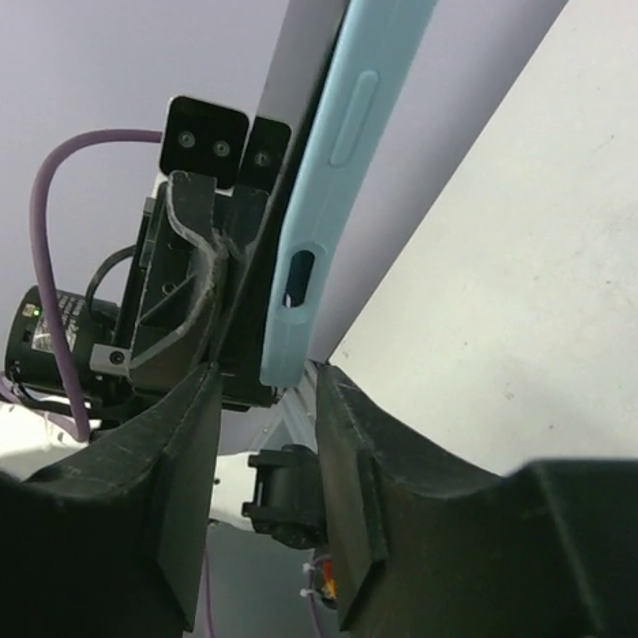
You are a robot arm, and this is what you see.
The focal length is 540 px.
teleop check: sideways distance from claw to the light-blue case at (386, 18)? [centimetres] A rough figure will do. Answer: 2 cm right
